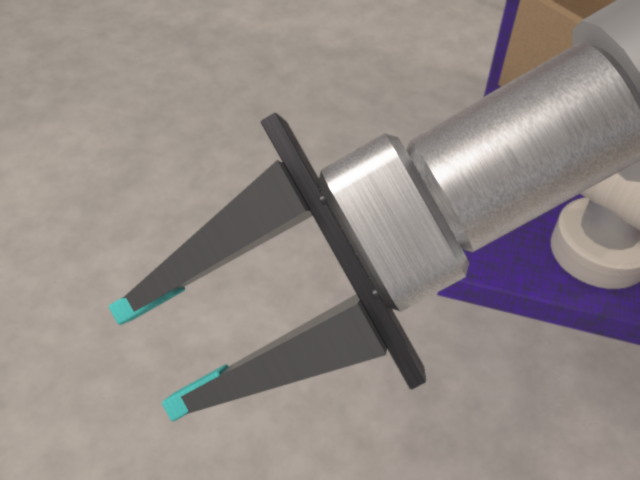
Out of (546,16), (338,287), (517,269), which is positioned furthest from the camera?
(338,287)

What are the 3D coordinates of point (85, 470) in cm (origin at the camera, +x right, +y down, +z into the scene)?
(-38.7, 38.0, 121.0)

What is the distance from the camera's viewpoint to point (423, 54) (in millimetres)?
2070

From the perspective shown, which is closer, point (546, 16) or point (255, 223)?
point (255, 223)

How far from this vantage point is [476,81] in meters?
1.991

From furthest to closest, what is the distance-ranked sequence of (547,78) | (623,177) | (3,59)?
(3,59), (623,177), (547,78)

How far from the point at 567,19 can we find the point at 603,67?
1.931ft

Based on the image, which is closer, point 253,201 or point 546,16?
point 253,201

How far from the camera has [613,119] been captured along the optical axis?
211 millimetres

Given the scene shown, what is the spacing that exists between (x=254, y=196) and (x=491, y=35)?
81.85 inches

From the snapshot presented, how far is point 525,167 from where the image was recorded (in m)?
0.214

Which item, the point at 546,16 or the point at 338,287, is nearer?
the point at 546,16

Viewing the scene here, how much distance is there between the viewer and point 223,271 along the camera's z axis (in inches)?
59.35

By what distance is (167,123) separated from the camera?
71.73 inches

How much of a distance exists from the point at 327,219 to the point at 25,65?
196.0 centimetres

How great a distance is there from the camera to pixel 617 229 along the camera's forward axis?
2.066ft

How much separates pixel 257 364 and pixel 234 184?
147.1cm

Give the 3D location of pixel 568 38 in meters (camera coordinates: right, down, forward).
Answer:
(0.257, -0.208, 0.757)

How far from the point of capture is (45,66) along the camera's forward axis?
6.443 ft

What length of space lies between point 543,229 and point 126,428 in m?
0.849

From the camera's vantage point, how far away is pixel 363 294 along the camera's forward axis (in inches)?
9.06

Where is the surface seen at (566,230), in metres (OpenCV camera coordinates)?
(0.223, -0.009, 0.662)
